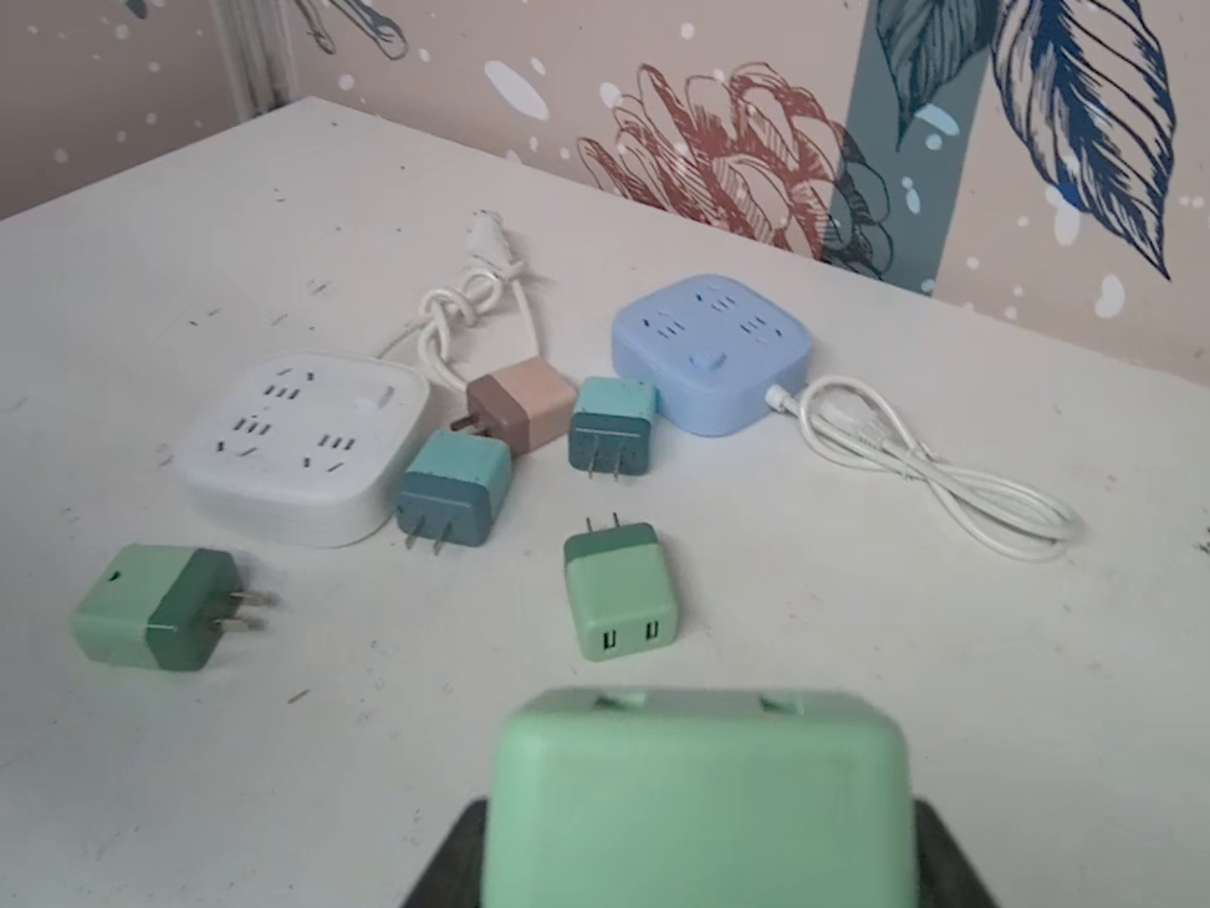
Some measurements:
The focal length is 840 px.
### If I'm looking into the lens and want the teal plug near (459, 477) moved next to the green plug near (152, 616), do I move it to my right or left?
Right

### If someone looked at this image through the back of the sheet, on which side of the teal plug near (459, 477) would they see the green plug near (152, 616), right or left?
Right

